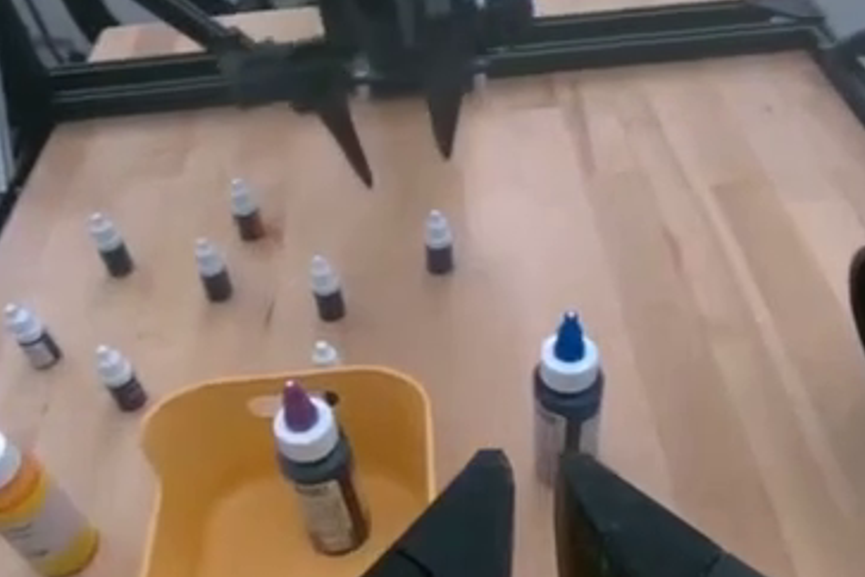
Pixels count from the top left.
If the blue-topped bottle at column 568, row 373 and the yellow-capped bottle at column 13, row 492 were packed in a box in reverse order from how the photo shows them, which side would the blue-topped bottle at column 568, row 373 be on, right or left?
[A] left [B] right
A
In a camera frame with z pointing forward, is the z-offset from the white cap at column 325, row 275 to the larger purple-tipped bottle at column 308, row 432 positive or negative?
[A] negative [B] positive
A
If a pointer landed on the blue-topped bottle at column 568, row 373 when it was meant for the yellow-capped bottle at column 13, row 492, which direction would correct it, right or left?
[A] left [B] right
A
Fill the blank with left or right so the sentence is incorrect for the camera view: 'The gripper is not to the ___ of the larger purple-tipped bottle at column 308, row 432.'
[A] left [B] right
B
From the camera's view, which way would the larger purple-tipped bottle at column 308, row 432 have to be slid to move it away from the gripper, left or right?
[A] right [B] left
B
